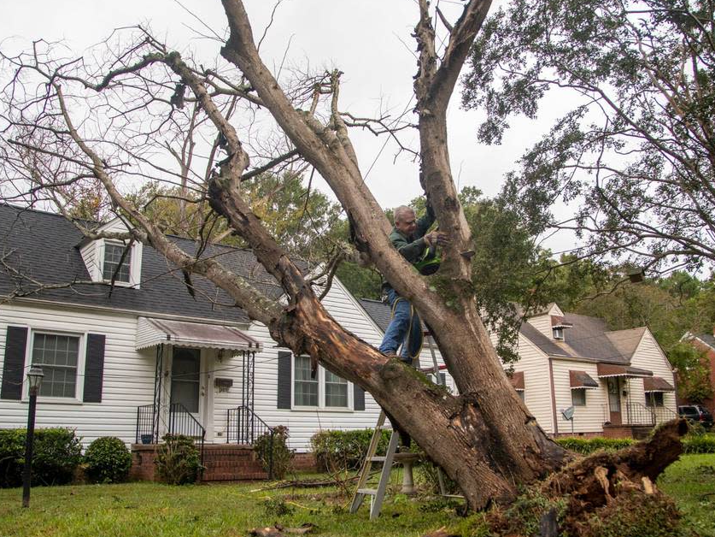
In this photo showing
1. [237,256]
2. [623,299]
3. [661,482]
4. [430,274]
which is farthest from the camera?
[623,299]

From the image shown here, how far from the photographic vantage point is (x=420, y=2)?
20.2 ft

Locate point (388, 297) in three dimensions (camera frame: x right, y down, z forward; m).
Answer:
(0.31, 0.29, 6.48)

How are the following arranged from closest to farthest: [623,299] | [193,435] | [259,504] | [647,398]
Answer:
[259,504]
[193,435]
[647,398]
[623,299]

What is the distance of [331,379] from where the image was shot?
17.0 metres

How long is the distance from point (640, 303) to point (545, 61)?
31.4 m

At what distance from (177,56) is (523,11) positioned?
5054 mm

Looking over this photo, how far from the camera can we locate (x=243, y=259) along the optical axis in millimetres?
18134

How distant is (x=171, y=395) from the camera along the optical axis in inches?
575

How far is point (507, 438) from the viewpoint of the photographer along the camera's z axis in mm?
4621

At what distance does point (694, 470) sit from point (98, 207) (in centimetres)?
1345

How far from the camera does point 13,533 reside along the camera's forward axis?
630 centimetres

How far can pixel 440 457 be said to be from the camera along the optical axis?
190 inches

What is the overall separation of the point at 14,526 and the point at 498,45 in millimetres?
8613

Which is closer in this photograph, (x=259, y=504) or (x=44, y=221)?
(x=259, y=504)

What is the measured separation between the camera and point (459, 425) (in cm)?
477

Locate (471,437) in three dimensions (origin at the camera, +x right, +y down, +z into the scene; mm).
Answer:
(832, 1235, 4696)

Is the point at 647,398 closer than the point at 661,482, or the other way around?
the point at 661,482

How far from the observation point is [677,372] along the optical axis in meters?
36.2

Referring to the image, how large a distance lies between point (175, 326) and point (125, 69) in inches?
287

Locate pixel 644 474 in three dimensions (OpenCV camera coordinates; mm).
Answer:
(1787, 1280, 3954)

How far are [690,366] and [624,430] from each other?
1085 centimetres

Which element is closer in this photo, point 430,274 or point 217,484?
point 430,274
